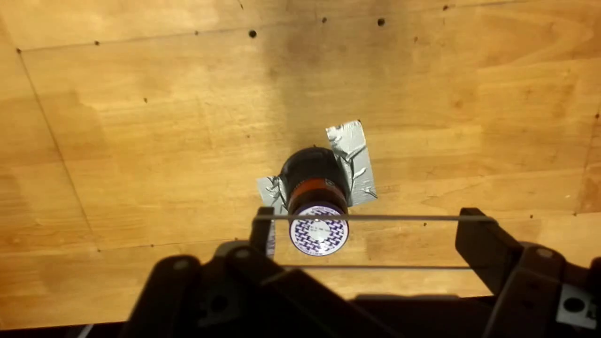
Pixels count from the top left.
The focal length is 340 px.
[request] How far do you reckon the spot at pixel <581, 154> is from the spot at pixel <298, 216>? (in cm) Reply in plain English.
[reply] In the real scene, the spot at pixel <581, 154> and the spot at pixel <298, 216> are separated by 42.0 centimetres, point to point.
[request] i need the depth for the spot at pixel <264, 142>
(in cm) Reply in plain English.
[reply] The spot at pixel <264, 142> is at a depth of 48.2 centimetres.
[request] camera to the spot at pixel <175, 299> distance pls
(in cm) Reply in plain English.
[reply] The spot at pixel <175, 299> lies at roughly 9.1 centimetres from the camera.
